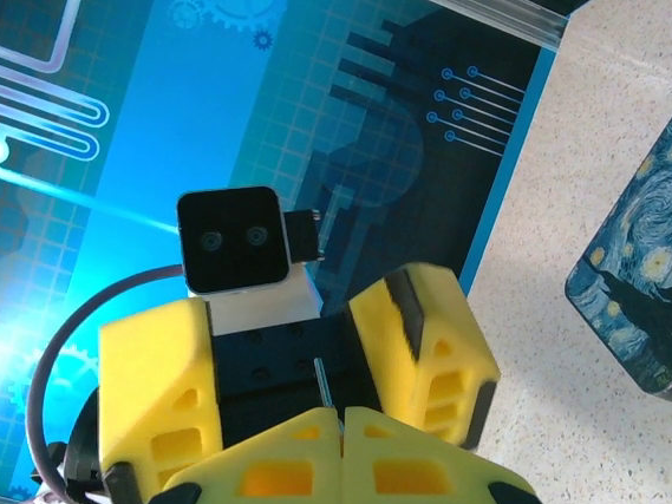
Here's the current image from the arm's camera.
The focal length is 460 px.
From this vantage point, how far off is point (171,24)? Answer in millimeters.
715 millimeters
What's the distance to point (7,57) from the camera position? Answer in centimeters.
69.2 centimeters
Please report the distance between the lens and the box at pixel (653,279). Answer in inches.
11.0 inches
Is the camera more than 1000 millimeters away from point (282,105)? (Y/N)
N
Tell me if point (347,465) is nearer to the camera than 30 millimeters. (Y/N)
N
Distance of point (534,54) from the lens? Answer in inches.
30.2 inches
